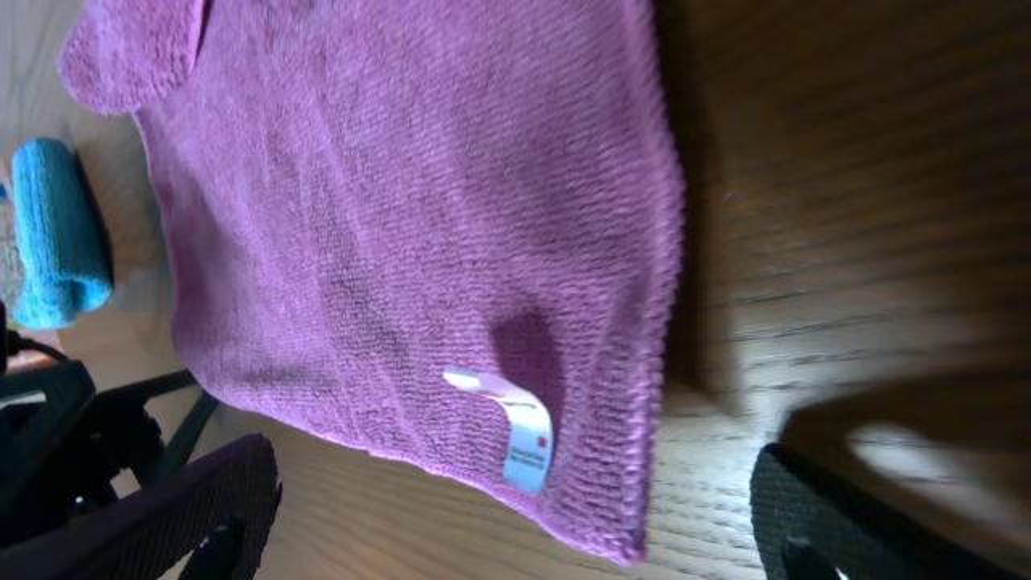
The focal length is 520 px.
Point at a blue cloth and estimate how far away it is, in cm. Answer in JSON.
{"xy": [58, 232], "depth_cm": 40.1}
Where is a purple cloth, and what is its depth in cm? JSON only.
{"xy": [413, 158], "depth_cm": 14.3}
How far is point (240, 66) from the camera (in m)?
0.195
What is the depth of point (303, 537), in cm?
27.0
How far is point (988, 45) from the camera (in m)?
0.067
